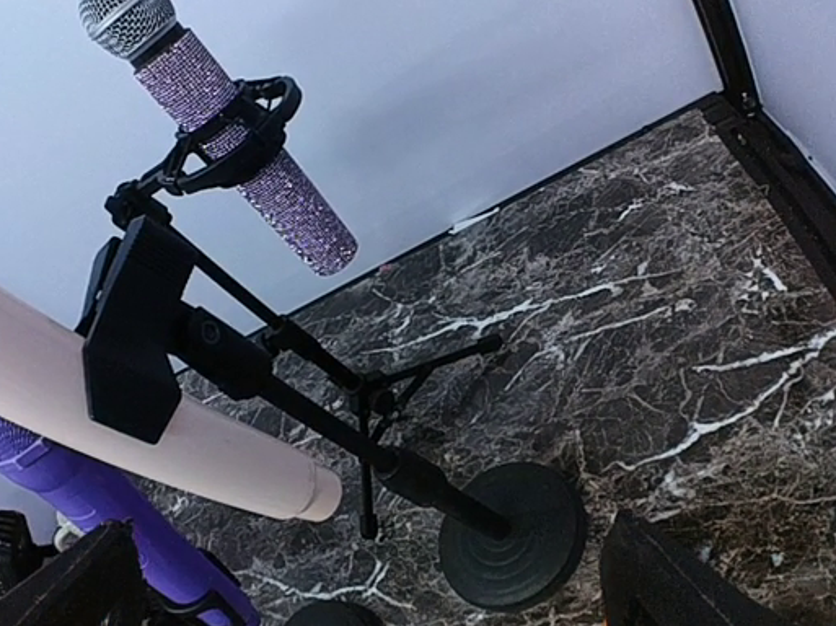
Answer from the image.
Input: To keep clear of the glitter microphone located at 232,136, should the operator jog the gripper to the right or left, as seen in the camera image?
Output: Right.
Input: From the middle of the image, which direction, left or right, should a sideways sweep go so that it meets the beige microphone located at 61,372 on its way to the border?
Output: Left.
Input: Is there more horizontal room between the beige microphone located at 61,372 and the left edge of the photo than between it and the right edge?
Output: No.
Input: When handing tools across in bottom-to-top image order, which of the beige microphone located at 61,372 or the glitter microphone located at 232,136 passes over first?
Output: The beige microphone.
